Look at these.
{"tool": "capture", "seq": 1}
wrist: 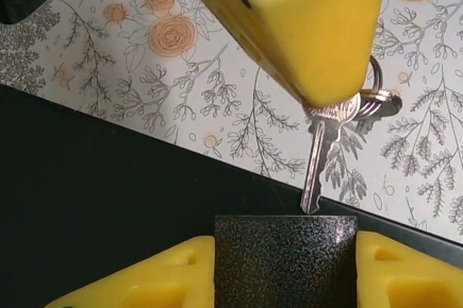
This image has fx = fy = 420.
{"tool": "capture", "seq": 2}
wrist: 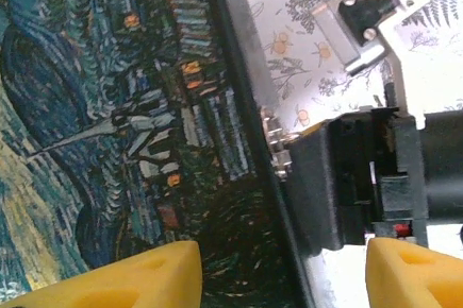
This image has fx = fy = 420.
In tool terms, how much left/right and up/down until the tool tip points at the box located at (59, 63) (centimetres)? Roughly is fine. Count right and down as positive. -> -6, -3
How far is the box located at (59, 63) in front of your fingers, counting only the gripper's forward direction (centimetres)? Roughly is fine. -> 3
